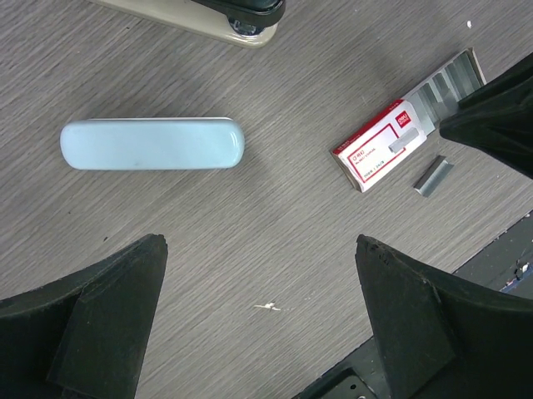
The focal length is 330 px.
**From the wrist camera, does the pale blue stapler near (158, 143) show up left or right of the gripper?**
left

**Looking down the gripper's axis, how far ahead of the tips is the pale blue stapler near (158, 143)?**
approximately 6cm

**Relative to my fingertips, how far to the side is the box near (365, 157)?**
right: 8cm

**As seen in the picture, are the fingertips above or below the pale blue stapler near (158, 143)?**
below

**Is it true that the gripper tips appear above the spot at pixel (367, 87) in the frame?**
no

